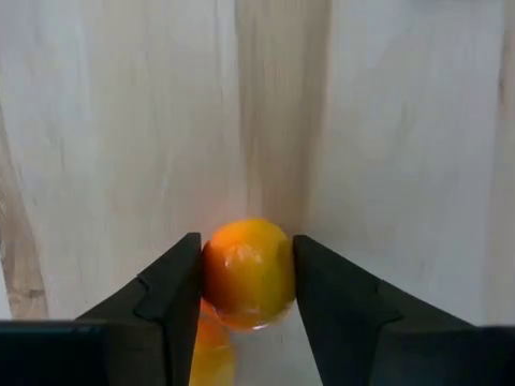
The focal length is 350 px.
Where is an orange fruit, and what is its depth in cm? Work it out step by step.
Location: (249, 290)
Opposite edges: (248, 219), (248, 329)
Apparent size = 329 - 219 = 110 px
Actual size ≈ 3.1 cm
Distance from the camera = focal length × actual size / apparent size = 350 × 3.1 / 110 = 9.9 cm
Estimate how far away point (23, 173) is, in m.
0.125
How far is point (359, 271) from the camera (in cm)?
7.9
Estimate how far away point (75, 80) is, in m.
0.118
